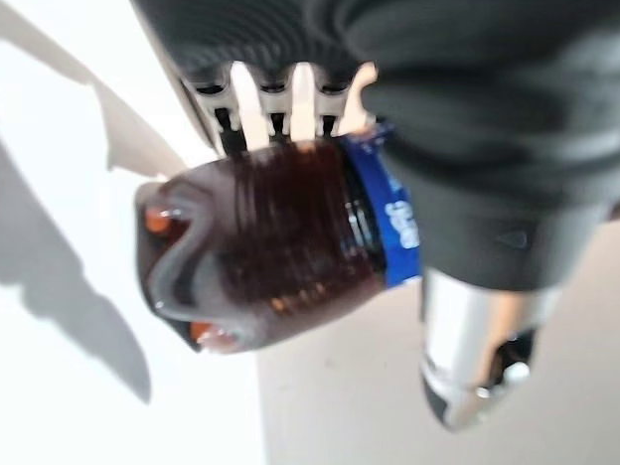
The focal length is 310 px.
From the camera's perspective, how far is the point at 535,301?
6.3cm

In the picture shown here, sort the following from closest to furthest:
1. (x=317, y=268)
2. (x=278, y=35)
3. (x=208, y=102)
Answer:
(x=278, y=35) < (x=317, y=268) < (x=208, y=102)

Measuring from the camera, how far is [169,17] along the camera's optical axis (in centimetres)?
7.1

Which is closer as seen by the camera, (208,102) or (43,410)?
(43,410)

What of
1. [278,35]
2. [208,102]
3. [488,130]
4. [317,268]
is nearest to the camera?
[488,130]

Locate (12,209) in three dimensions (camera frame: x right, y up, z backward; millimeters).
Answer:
(-68, 5, -72)

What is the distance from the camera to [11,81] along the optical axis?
0.271 feet

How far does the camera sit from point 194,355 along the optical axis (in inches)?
5.42

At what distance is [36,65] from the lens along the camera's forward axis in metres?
0.09

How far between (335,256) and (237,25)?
2.47 inches

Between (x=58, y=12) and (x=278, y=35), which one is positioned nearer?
(x=278, y=35)

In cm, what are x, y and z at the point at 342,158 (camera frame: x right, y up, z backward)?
(1.0, 2.4, -10.2)

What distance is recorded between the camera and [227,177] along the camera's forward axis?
4.19 inches

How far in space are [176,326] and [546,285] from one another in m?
0.13

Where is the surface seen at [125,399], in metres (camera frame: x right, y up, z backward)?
(-0.055, -0.050, -0.090)

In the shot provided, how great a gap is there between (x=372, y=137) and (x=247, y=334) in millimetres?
78

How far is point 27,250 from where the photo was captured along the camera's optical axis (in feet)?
0.24

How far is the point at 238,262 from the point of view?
9.8 centimetres

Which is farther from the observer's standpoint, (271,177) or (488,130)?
(271,177)

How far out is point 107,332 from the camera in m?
0.09

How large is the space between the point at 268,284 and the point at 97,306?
0.162 ft

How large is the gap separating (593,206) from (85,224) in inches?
4.87

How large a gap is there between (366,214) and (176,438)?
0.342 feet
